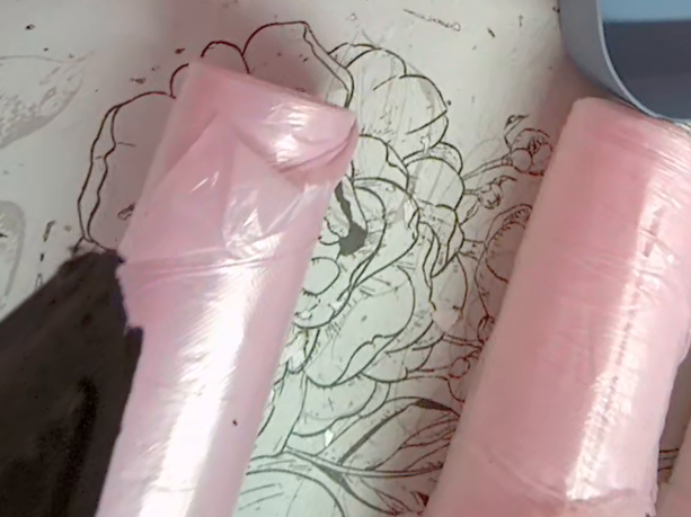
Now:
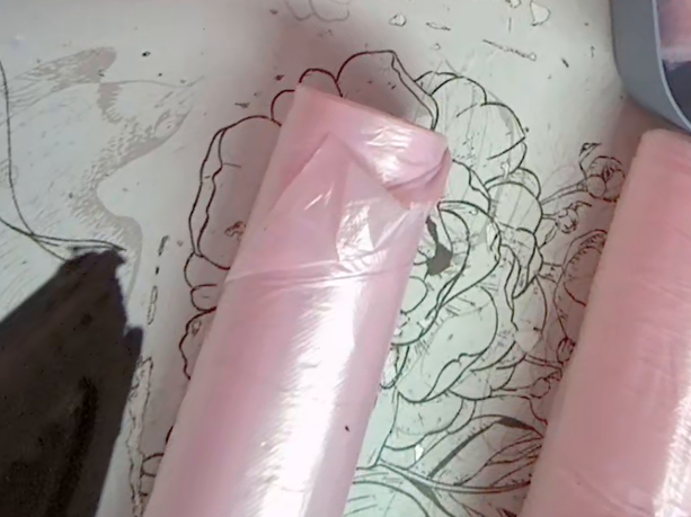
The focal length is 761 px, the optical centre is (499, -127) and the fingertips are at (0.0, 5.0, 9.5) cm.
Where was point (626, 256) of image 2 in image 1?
[549, 230]
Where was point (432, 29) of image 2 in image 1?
out of view
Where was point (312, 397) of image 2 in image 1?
[196, 392]
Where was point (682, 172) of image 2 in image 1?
[610, 143]
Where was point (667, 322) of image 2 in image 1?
[588, 297]
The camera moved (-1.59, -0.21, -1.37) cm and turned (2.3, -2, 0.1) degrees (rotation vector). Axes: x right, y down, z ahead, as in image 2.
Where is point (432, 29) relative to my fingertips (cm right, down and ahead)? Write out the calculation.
In image 1: out of view, so can't triangulate
Estimated depth ≈ 24.3 cm
Right of the camera ≈ -2.1 cm
Down from the camera ≈ 4.7 cm
Offset = (right, down, depth) − fingertips = (-2.1, 4.7, 24.3) − (0.0, 5.0, 9.5) = (-2.1, -0.3, 14.8) cm
If I closed now, would that point be between the fingertips? no
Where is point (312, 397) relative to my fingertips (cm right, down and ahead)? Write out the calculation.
In image 1: (196, 392)
Lens distortion: small
With the camera's turn undone = (196, 392) rotated by (-2.3, 2, -0.1) degrees = (219, 431)
Disparity in x = 219 − 312 = -93 px
Pixels from centre = 219 − 499 = -280 px
Depth = (focal length × move right − pixels from centre × move ahead) / disparity = (761 × (-1.59) − (-280) × (-1.37)) / (-93) = (-1209.99 − 383.6) / (-93) = -1593.59 / (-93) = 17.1 cm
Right of the camera ≈ -4.2 cm
Down from the camera ≈ 11.1 cm
Offset = (right, down, depth) − fingertips = (-4.2, 11.1, 17.1) − (0.0, 5.0, 9.5) = (-4.2, 6.1, 7.6) cm
If I closed now, would that point be between the fingertips? no
